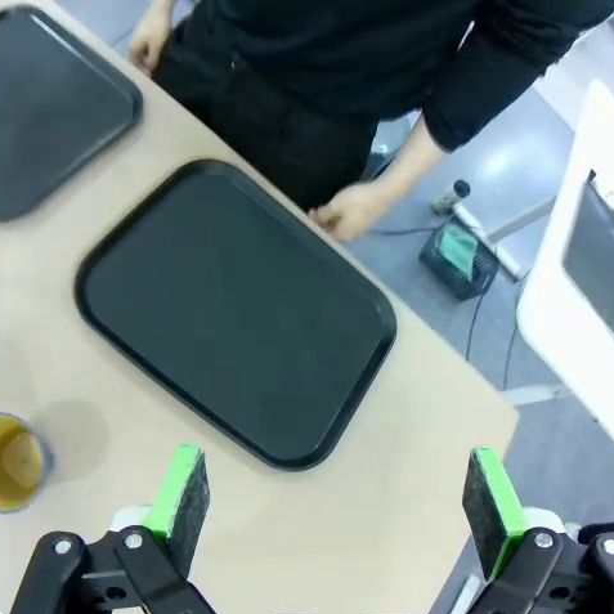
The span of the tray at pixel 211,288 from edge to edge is 34.7 centimeters.
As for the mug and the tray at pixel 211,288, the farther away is the tray.
